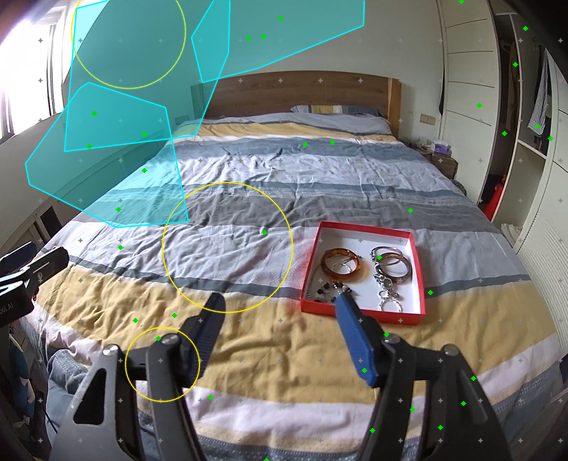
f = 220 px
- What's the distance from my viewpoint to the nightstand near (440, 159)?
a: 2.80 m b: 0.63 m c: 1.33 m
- c
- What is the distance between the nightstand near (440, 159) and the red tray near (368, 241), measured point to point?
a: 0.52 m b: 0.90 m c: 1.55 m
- c
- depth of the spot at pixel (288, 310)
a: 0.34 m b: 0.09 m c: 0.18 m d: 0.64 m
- a
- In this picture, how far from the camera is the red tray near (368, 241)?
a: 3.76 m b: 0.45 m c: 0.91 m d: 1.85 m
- b
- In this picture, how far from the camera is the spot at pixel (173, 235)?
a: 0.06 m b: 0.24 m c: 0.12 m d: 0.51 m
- d
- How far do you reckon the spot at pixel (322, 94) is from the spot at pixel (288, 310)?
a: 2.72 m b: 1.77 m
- b
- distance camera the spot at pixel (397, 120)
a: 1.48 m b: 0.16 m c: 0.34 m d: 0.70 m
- a
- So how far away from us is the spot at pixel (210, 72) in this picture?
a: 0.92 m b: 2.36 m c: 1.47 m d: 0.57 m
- c
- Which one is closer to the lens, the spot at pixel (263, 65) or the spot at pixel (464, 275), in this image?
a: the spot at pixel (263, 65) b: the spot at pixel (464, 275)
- b
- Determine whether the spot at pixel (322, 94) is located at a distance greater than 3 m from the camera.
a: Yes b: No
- b
